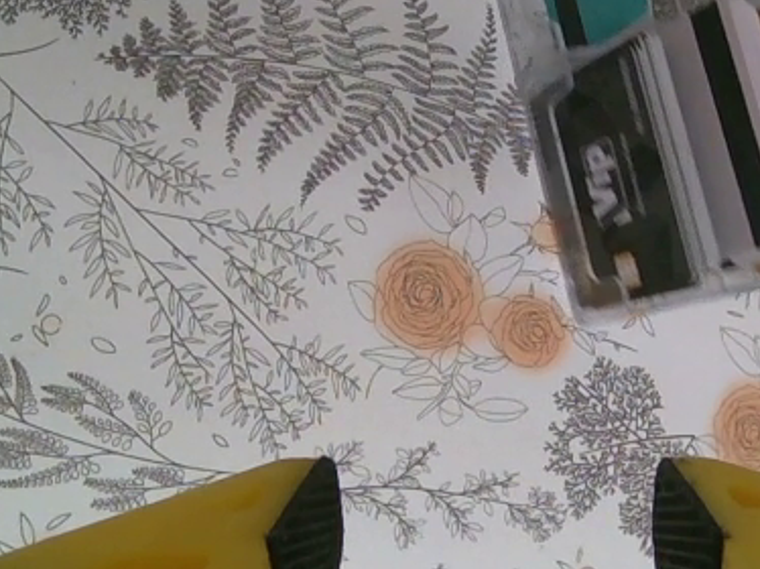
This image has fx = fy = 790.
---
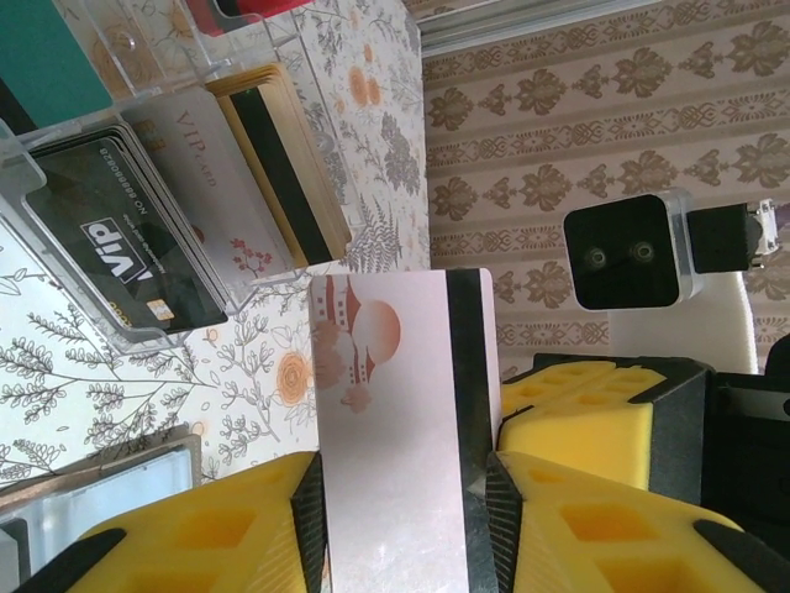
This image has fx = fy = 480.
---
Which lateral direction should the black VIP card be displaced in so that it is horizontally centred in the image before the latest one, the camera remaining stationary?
left

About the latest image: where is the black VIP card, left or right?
left

